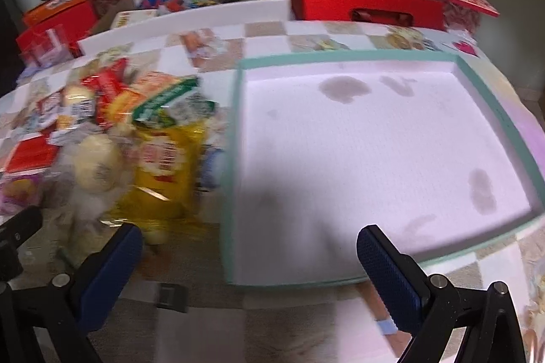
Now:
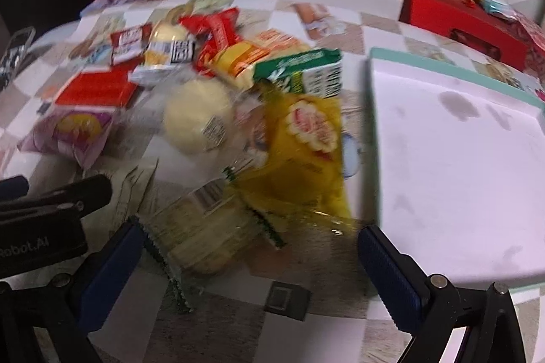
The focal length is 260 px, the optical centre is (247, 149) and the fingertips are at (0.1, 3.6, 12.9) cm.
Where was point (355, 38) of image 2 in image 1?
[236, 53]
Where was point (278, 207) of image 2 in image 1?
[150, 224]
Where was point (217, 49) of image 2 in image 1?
[108, 102]
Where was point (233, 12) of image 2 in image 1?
[120, 63]
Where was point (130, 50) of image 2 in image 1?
[51, 115]
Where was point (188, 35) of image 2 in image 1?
[91, 92]
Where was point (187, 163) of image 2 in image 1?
[96, 202]
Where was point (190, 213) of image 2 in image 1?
[89, 239]
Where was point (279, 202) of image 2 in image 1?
[150, 221]
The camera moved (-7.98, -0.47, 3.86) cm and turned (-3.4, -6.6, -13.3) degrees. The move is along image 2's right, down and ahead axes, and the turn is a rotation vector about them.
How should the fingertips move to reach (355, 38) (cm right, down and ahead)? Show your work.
In image 1: (236, 53)
Lens distortion: too large to triangulate
Estimated depth ≈ 28.2 cm
Right of the camera ≈ 13.5 cm
Down from the camera ≈ -13.9 cm
Offset = (right, down, depth) - fingertips = (13.5, -13.9, 28.2) - (0.1, 3.6, 12.9) = (13.4, -17.5, 15.3) cm
Between the fingers? no
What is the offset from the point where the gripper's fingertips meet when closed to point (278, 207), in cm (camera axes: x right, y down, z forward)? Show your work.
In image 1: (150, 224)
Lens distortion: too large to triangulate
Estimated depth ≈ 14.2 cm
Right of the camera = (x - centre x) * depth / focal length = (278 - 247) * 14.2 / 260 = 1.7 cm
Down from the camera = (y - centre y) * depth / focal length = (207 - 149) * 14.2 / 260 = 3.2 cm
Offset = (right, down, depth) - fingertips = (1.7, 3.2, 14.2) - (0.1, 3.6, 12.9) = (1.6, -0.4, 1.3) cm
Between the fingers? maybe
